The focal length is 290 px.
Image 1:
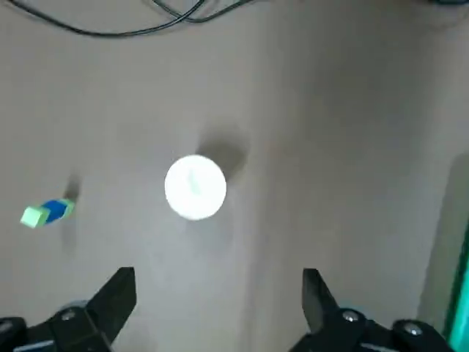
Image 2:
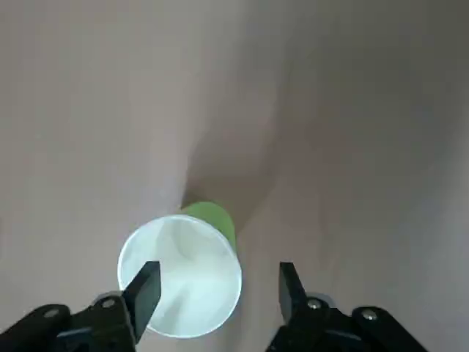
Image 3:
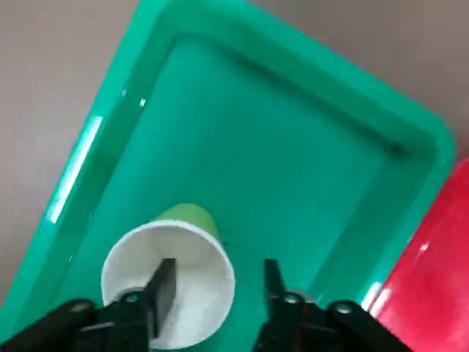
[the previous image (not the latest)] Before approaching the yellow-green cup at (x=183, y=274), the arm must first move 3 centimeters left and 3 centimeters down.
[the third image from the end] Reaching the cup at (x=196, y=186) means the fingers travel 4 centimeters left, 2 centimeters up and 19 centimeters forward.
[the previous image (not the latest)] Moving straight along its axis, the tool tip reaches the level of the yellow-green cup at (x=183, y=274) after 6 centimeters.
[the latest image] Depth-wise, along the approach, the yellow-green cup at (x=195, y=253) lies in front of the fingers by 5 centimeters.
